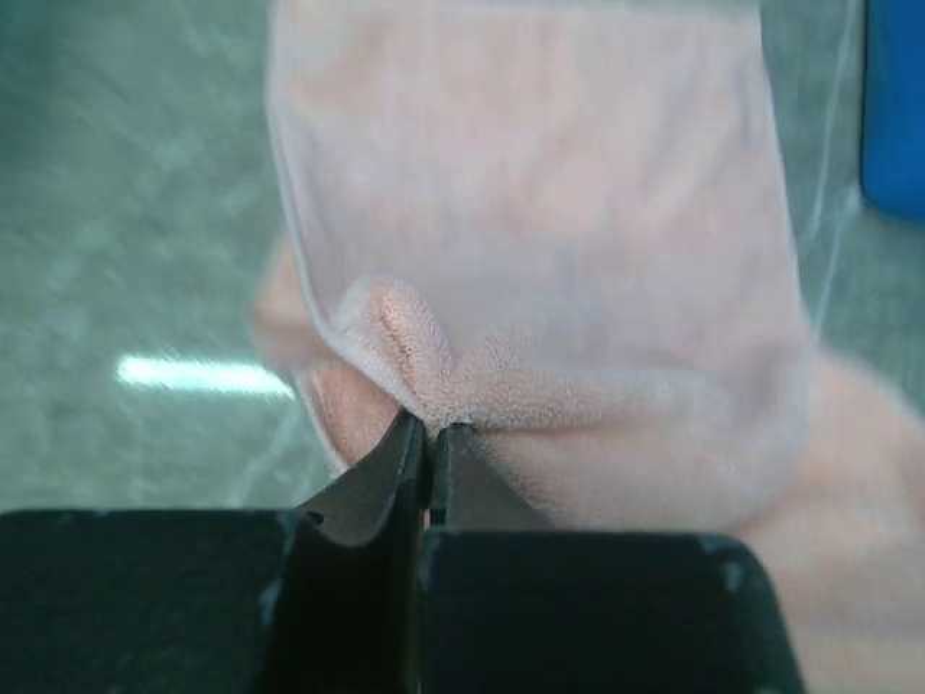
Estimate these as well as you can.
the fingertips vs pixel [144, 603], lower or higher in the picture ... higher
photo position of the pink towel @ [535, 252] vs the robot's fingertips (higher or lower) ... higher
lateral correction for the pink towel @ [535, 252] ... right
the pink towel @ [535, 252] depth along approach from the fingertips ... 19 cm
